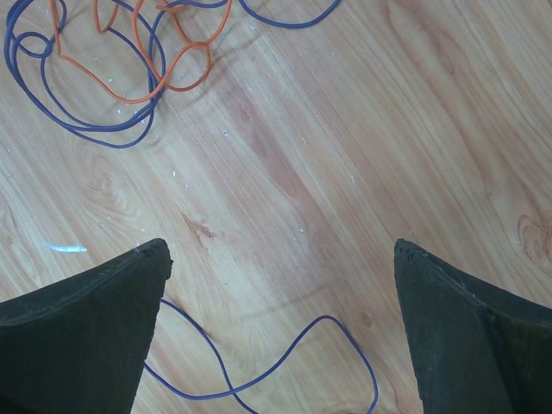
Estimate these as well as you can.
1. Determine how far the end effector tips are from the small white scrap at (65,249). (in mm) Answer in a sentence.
The small white scrap at (65,249) is located 176 mm from the end effector's fingertips.
